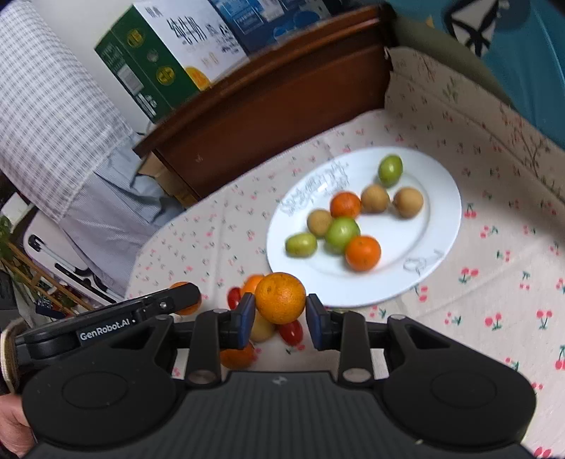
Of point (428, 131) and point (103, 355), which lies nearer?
point (103, 355)

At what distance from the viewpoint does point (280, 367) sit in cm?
20.3

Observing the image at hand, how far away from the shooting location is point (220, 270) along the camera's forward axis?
0.33 m

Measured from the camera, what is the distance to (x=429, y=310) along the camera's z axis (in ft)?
0.55

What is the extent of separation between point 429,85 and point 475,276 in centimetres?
22.6

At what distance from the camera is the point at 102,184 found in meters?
0.56

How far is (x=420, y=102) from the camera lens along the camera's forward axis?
0.27 meters

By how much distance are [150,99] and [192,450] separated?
0.46 m

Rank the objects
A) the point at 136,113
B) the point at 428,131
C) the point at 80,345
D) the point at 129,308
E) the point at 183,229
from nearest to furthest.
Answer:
the point at 80,345
the point at 129,308
the point at 428,131
the point at 183,229
the point at 136,113

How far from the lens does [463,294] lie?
15.8 centimetres

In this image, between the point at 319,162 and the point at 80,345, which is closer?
the point at 80,345

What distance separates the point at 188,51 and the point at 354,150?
0.31 meters

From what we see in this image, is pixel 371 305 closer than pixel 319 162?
Yes

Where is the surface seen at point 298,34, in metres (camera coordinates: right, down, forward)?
(0.027, -0.290, 0.291)

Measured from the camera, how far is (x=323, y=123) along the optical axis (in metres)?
0.40

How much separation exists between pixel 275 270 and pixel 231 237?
0.12m

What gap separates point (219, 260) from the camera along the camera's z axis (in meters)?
0.34

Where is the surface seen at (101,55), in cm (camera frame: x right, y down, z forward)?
(-29.9, -30.7, 28.3)

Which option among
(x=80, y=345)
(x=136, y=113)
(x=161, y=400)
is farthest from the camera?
(x=136, y=113)

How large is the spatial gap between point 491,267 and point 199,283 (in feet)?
1.07

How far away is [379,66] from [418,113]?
10.3 cm

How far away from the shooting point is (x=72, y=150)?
0.49 m

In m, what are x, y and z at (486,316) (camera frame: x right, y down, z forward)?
(0.147, 0.056, 0.137)
